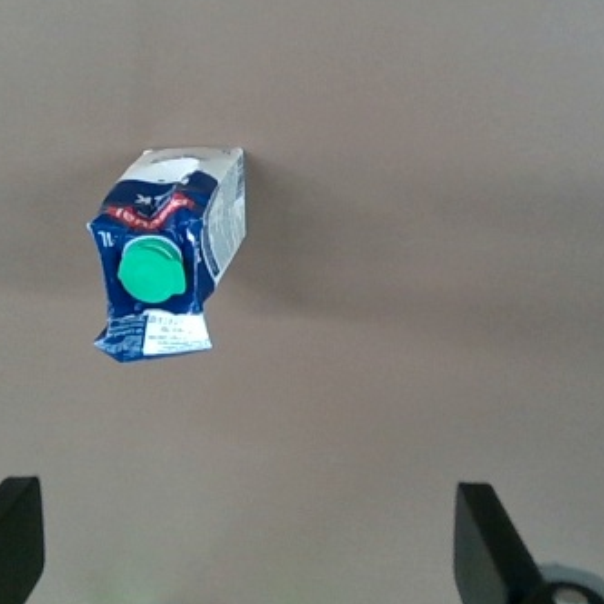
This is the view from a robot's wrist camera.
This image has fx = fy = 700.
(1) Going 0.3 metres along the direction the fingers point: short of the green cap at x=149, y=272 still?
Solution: No
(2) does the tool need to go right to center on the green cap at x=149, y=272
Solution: No
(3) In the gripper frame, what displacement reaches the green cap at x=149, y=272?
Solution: Left: 0.063 metres; up: 0.023 metres; forward: 0.192 metres
